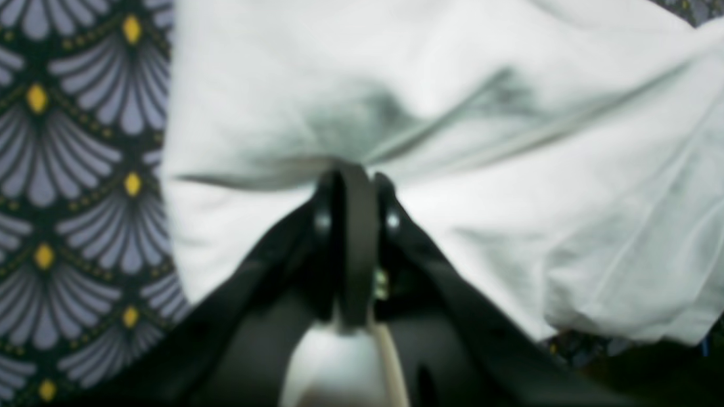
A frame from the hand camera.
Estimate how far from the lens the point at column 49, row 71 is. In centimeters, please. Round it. 8 centimeters
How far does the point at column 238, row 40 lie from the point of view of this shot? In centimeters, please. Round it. 10 centimeters
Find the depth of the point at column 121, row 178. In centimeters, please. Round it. 9 centimeters
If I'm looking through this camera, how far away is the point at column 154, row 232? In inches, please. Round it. 4 inches
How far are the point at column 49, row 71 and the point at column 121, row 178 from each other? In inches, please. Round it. 1 inch
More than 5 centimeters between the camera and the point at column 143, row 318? Yes
